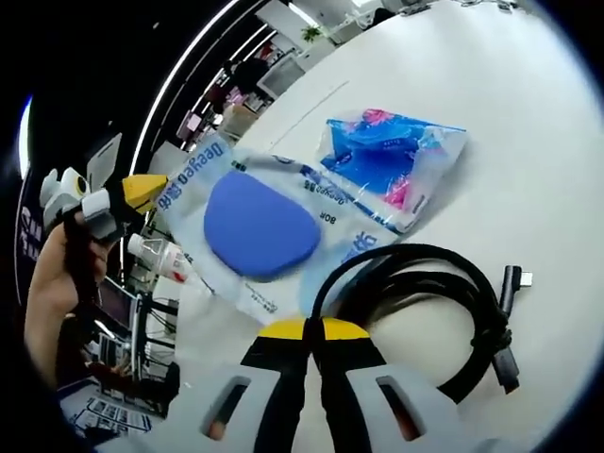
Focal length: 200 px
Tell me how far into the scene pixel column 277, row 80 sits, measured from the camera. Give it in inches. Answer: 56.5
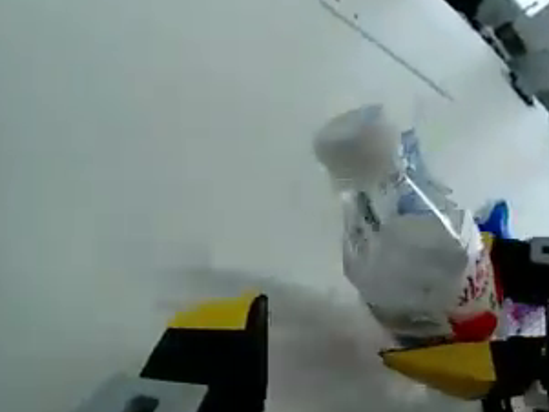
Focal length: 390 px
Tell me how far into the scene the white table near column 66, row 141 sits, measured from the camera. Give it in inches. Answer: 6.8
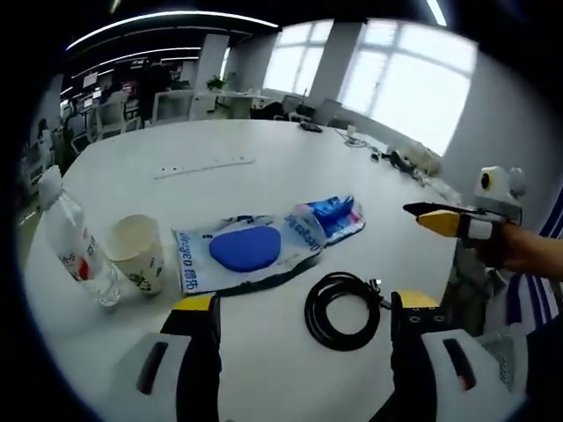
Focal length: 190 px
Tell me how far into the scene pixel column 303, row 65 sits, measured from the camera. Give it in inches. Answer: 105.0
